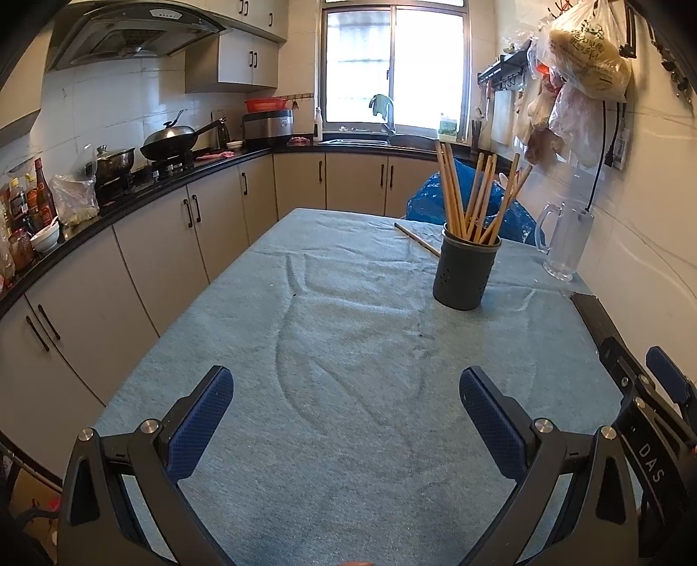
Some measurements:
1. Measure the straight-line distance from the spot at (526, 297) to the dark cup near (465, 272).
Roughly 16.2 cm.
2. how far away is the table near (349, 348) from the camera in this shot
Roughly 29.0 cm.
